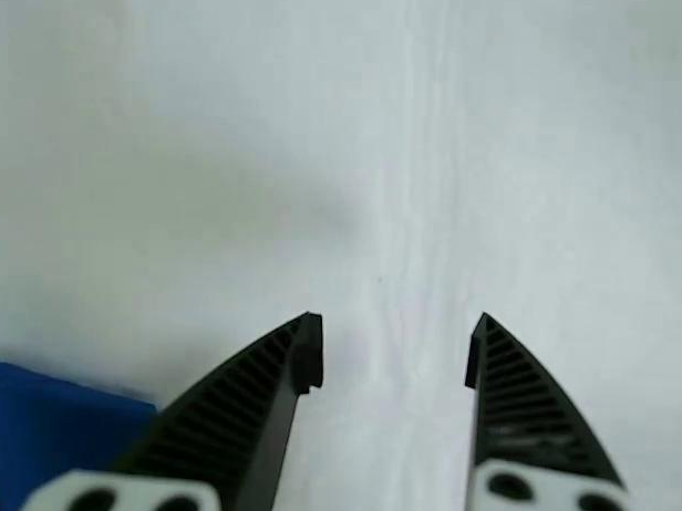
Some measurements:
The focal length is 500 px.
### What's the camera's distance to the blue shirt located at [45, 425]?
19.0cm

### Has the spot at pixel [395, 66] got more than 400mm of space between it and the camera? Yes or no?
no

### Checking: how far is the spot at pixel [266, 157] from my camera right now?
17.5cm

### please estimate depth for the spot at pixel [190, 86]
17.4cm

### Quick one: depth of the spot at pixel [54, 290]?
19.4cm

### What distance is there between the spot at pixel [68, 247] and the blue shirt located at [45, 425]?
6.8cm

